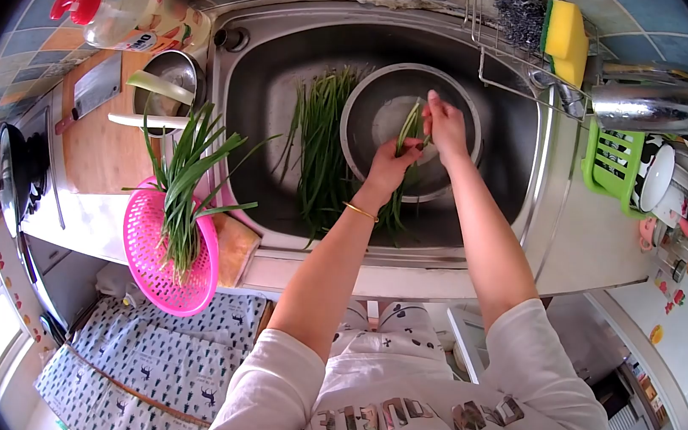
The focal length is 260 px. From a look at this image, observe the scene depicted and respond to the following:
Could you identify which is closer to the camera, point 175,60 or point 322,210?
point 175,60

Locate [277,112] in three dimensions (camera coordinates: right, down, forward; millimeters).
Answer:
(-138, -211, 496)

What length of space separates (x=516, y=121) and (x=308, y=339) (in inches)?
18.91

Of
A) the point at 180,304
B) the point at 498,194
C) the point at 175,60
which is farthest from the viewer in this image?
the point at 498,194

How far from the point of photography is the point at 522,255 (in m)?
0.285

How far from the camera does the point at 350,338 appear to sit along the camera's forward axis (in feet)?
1.764

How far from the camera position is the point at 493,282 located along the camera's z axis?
0.958 feet

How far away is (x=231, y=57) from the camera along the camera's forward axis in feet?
1.009

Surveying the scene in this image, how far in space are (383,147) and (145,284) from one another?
498 mm

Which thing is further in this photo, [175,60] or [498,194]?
[498,194]

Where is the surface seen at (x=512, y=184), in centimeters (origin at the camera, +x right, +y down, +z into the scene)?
(31.2, -5.9, 41.0)

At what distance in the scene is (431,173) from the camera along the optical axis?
53.5 centimetres

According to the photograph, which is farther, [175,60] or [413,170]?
[413,170]

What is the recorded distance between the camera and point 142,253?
0.386m

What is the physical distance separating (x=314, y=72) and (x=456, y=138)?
0.306m

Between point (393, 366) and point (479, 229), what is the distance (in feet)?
1.056

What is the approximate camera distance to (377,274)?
1.424ft

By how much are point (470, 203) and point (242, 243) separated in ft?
1.172

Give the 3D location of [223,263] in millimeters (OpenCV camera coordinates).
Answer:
(-217, 87, 432)

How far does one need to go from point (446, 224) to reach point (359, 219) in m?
0.216

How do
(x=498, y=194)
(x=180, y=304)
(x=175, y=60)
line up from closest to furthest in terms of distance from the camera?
1. (x=175, y=60)
2. (x=180, y=304)
3. (x=498, y=194)

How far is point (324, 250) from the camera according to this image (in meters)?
0.330

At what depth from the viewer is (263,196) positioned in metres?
0.503
